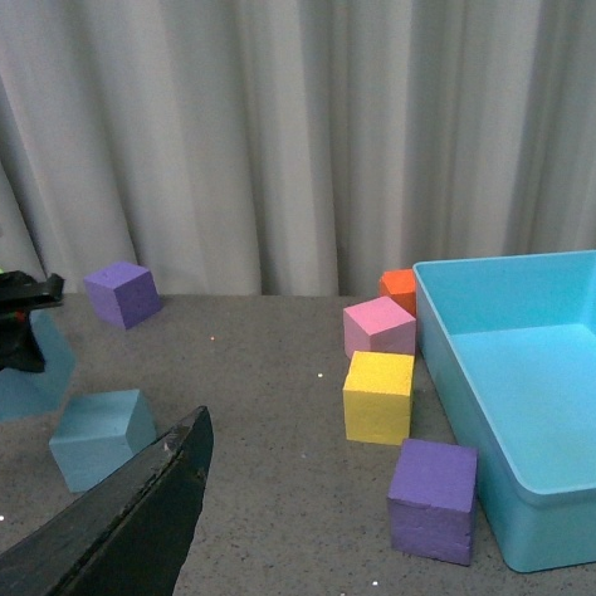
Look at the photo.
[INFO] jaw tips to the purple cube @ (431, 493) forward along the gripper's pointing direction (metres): 0.159
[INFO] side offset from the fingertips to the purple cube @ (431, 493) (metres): right: 0.037
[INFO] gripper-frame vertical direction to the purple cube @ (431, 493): down
